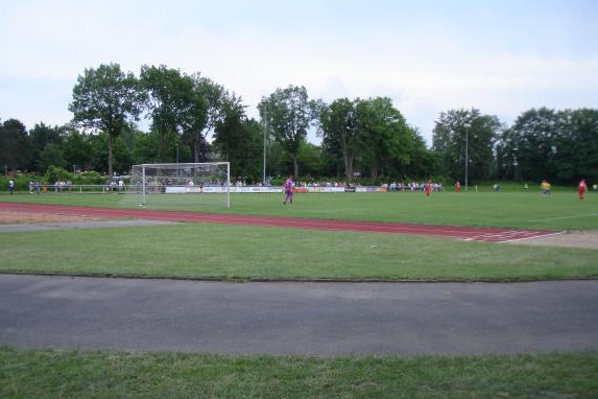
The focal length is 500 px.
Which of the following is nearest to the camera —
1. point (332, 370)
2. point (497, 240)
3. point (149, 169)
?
point (332, 370)

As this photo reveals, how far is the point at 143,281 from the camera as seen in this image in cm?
903

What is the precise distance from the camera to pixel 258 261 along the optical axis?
10801mm

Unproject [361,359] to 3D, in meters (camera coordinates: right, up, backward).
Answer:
(0.62, -1.59, -5.02)

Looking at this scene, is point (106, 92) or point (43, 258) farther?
point (106, 92)

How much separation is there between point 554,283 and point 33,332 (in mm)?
8173

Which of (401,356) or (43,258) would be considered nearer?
(401,356)

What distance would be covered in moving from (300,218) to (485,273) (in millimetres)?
14589

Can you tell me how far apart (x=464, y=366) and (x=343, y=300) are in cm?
296

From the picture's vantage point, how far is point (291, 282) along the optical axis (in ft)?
29.2

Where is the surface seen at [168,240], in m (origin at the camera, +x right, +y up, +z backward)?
(-3.73, -1.18, -14.43)

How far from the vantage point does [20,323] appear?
6379 mm

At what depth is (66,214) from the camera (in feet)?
82.0

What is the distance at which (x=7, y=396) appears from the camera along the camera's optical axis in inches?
164

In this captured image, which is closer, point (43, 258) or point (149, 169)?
point (43, 258)

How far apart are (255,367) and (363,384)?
3.50ft

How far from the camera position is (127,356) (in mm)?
5096

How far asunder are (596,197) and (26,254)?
53.3 meters

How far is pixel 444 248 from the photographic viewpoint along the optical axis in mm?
13166

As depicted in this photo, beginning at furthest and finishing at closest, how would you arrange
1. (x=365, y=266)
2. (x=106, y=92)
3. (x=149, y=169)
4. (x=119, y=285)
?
(x=106, y=92)
(x=149, y=169)
(x=365, y=266)
(x=119, y=285)

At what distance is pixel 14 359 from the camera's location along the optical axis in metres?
4.99

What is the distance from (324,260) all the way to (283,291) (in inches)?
117

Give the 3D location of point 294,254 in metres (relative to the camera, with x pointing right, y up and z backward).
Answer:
(-0.10, -1.29, -11.86)
